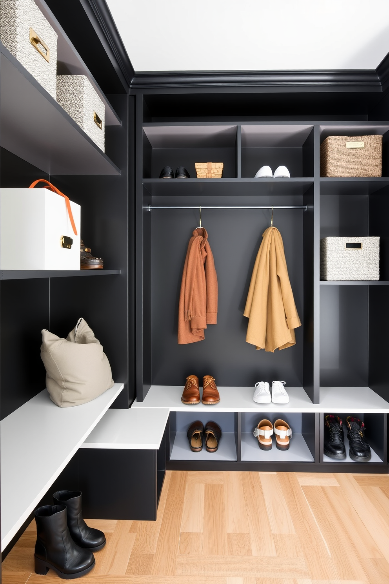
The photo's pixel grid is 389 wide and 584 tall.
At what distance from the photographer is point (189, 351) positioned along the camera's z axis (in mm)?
2633

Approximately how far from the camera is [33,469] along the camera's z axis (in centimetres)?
120

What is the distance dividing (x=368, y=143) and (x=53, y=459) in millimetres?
2332

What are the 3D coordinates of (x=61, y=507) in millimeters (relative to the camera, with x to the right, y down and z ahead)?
(-550, 889, 1507)

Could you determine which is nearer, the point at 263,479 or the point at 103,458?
the point at 103,458

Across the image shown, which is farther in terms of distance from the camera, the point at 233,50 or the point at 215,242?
the point at 215,242

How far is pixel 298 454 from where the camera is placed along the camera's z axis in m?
2.28

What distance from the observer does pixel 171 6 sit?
63.8 inches

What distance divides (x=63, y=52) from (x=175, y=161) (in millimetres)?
1207

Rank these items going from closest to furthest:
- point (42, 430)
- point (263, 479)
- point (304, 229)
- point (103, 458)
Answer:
point (42, 430) < point (103, 458) < point (263, 479) < point (304, 229)

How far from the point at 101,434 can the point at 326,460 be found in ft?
4.46

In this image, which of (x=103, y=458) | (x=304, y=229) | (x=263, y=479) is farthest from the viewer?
(x=304, y=229)

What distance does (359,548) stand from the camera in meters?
1.61

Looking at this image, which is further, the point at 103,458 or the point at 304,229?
the point at 304,229

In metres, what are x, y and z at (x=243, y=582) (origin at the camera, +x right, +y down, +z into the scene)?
(0.19, 1.14, 1.43)

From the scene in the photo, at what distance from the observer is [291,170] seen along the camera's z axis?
2.56 m

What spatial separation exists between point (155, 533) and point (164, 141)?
2.26m

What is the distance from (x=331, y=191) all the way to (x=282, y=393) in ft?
4.49

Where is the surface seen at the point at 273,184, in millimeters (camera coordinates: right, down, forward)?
(481, -659, 2232)

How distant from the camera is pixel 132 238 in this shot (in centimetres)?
222

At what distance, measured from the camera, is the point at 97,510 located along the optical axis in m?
1.81

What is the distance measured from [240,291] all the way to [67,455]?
1650 millimetres

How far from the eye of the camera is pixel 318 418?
218 centimetres
